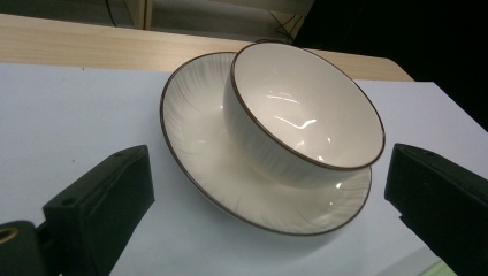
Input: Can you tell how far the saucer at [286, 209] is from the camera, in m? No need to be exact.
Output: The saucer at [286, 209] sits about 0.19 m away.
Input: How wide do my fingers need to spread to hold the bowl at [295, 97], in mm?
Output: Something like 108 mm.
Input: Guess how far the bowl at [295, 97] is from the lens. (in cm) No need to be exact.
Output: About 21 cm.
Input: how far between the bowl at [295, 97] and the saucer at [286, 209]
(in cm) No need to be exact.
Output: 9 cm
